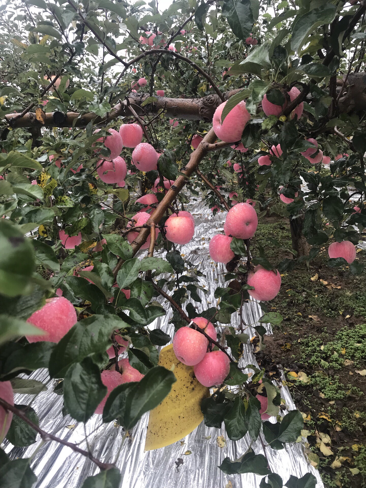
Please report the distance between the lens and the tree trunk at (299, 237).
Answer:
241.2 centimetres.
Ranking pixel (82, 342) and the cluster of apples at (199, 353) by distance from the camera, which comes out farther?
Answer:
The cluster of apples at (199, 353).
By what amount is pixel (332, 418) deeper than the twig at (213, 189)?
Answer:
66.3 centimetres.
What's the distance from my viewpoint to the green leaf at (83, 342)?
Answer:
37.3 centimetres.
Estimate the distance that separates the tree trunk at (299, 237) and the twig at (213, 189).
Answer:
179.6 centimetres.
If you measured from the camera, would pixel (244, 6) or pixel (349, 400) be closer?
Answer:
Pixel (244, 6).
